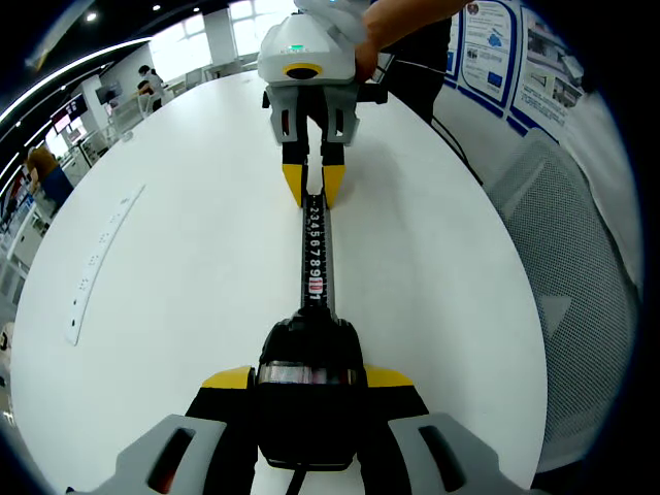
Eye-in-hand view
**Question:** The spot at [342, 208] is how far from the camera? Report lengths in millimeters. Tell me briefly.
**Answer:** Relative to the camera, the spot at [342, 208] sits at a depth of 230 mm.

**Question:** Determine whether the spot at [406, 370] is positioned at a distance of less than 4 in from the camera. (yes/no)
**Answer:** No.

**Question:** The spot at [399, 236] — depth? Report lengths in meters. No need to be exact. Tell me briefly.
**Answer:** Seen from the camera, the spot at [399, 236] lies at a depth of 0.21 m.

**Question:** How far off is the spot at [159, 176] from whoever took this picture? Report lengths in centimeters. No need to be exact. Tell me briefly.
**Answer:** Along the camera's viewing axis, the spot at [159, 176] is 30 cm out.

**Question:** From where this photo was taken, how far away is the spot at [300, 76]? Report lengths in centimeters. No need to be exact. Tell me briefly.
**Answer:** The estimated depth of the spot at [300, 76] from the camera is 12 cm.

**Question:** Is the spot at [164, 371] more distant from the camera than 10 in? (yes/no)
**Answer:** No.

